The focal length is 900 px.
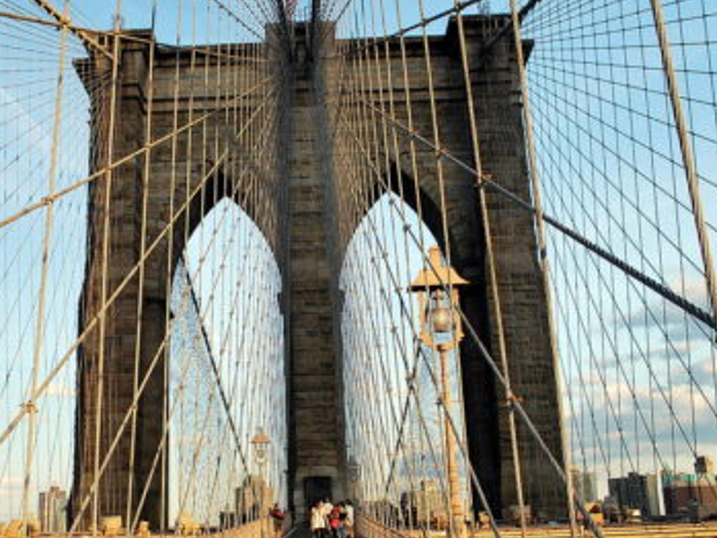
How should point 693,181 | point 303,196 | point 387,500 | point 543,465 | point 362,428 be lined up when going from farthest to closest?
point 303,196 → point 543,465 → point 362,428 → point 387,500 → point 693,181

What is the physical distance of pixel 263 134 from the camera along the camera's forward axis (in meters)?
19.9

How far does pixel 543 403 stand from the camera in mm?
21249

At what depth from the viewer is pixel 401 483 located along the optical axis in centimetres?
1272

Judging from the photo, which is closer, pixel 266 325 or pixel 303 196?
pixel 266 325

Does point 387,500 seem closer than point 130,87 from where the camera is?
Yes

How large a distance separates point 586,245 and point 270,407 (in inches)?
766

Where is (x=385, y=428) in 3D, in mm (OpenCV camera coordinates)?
(342, 2123, 12231)

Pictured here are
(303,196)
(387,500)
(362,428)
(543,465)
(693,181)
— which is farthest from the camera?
(303,196)

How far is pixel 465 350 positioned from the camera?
23.2 m

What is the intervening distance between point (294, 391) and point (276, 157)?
313 inches

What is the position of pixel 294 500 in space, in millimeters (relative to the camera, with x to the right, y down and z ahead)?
(-2007, 7153, 28201)

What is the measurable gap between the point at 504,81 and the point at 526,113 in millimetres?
19906

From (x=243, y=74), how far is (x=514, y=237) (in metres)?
7.88

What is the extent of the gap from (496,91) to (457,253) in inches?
173

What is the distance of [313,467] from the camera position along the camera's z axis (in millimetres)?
27204

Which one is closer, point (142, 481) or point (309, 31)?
point (142, 481)

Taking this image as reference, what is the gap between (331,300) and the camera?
26.3 m

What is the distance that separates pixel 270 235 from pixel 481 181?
16787mm

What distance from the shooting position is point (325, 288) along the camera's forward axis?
27.6 metres

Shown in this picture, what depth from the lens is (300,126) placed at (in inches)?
1112

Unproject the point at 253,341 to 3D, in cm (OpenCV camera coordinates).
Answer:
(-214, 148, 1825)

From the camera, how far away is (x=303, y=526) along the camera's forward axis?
29583 millimetres
